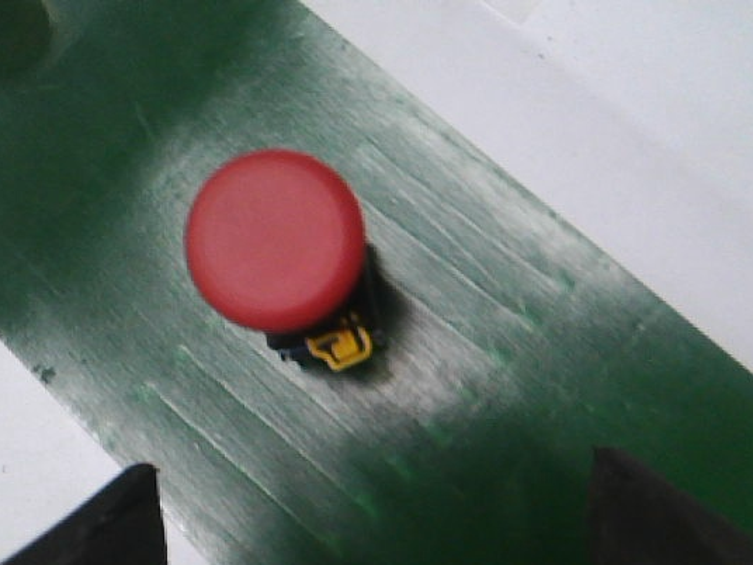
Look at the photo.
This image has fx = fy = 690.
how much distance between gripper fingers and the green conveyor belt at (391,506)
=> 8.6 centimetres
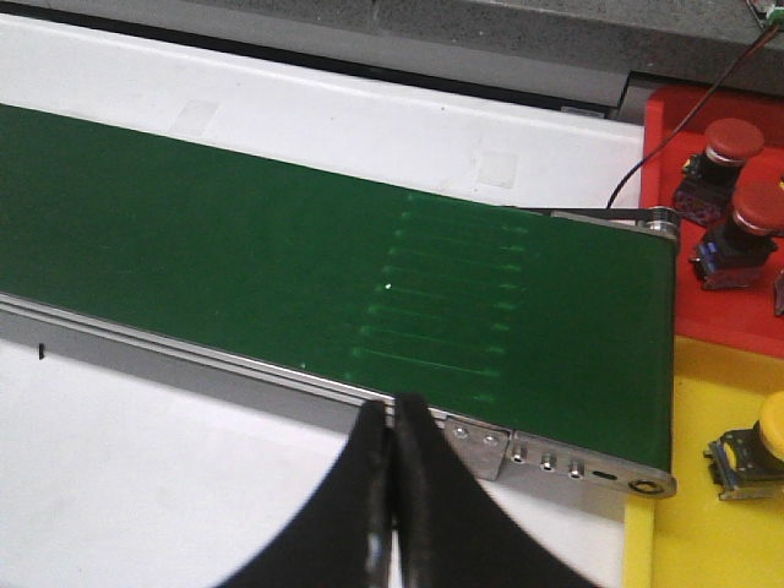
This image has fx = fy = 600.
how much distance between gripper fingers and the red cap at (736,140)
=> 39.6 centimetres
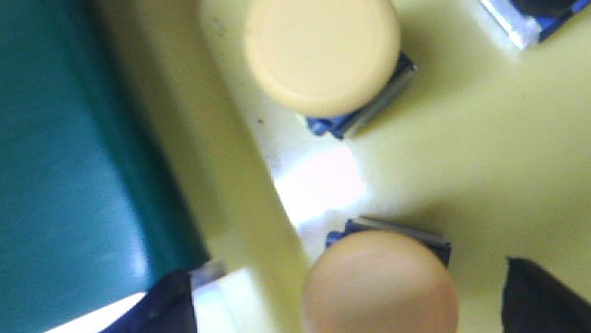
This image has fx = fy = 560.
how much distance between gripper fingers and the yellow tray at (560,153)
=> 12.2 centimetres
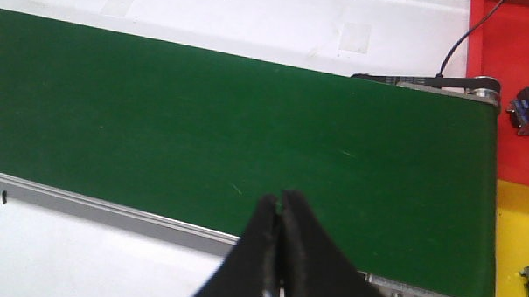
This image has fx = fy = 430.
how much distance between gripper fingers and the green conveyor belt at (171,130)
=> 23.2 centimetres
